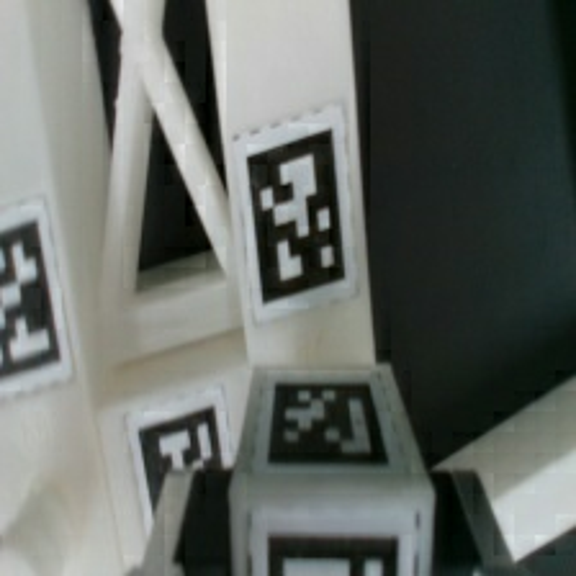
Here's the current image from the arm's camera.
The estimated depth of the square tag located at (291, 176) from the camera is 8.8cm.
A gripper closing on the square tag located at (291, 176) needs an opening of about 2.3cm.
